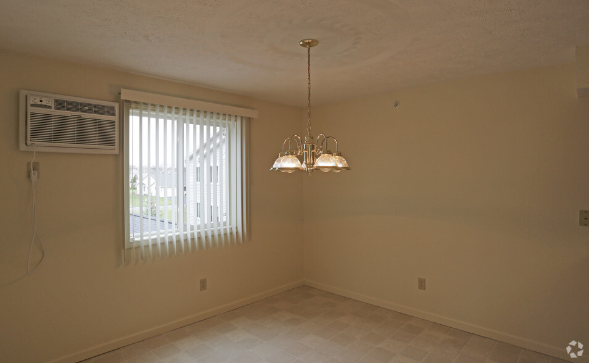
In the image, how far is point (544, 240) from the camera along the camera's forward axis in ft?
9.71

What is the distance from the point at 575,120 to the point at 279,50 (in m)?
2.49

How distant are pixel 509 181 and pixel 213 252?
3.06 m

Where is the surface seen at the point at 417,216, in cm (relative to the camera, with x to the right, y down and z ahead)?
(134, 39, 373)

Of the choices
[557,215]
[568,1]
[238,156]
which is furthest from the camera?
[238,156]

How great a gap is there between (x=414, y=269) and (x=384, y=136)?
1.53m

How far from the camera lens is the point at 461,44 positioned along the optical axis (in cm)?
246

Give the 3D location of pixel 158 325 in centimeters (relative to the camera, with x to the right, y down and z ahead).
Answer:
(-133, 141, 335)

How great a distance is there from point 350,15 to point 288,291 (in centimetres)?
358

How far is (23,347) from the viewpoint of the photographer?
2592 mm

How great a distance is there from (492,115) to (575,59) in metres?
0.74

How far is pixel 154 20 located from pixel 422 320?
3.64 metres

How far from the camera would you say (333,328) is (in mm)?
3445

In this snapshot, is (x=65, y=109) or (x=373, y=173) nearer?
(x=65, y=109)

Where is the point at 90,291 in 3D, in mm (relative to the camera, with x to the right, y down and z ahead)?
(-1742, 937, 2928)

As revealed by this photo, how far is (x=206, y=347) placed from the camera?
10.0ft

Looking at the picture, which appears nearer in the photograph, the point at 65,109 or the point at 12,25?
the point at 12,25

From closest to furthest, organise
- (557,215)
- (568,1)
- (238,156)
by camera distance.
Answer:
(568,1) < (557,215) < (238,156)

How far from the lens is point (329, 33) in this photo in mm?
2246

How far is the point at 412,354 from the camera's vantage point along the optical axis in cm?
293

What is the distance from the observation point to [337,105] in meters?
4.45

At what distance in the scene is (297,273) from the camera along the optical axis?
15.7 ft
